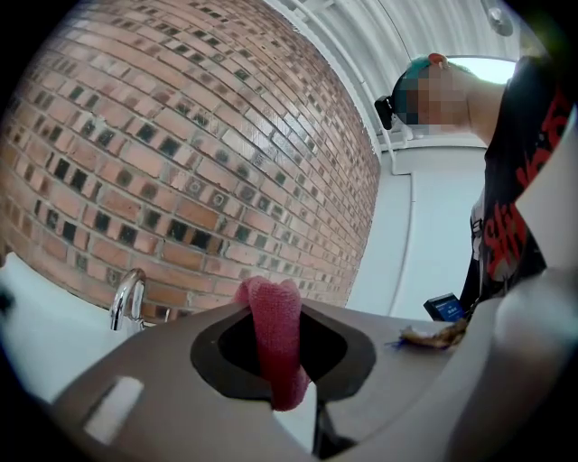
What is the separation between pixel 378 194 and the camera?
4.457ft

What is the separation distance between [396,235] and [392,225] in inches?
4.42

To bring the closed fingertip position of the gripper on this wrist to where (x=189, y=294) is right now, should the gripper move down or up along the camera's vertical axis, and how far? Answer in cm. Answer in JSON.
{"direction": "down", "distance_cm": 14.3}

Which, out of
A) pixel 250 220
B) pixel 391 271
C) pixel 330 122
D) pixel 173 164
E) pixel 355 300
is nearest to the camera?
pixel 173 164

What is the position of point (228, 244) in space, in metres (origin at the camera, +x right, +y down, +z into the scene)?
(-0.197, 0.050, 0.400)

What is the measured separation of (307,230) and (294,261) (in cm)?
15.4

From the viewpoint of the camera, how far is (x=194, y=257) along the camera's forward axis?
13.22 inches

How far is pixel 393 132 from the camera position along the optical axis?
51.86 inches

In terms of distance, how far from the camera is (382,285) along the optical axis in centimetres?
100.5

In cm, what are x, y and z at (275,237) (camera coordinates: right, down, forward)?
(-6.0, 3.4, 52.1)

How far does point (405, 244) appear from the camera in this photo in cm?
100.6

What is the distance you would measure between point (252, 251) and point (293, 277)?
0.860 ft

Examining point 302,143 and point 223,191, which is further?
point 302,143

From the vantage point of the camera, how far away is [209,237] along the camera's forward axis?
36.0 cm

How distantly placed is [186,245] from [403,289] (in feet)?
4.565

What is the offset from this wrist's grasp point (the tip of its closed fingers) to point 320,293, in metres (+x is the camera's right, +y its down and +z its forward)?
(0.171, 0.351, 0.684)

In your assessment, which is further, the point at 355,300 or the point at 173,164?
the point at 355,300

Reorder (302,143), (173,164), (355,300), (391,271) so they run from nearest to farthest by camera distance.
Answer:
(173,164), (302,143), (391,271), (355,300)

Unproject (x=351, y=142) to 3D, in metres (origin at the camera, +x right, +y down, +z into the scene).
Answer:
(0.447, -0.646, 0.864)

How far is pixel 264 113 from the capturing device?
16.19 inches

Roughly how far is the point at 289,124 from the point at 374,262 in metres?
1.262

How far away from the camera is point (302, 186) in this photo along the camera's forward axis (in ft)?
1.902

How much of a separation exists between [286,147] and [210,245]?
45.7 cm

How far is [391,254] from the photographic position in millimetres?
1059

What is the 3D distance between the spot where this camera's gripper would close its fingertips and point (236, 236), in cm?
35.7

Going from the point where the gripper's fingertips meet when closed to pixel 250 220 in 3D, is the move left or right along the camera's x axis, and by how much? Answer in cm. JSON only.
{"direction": "left", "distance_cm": 14.4}

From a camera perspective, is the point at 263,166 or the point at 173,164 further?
the point at 263,166
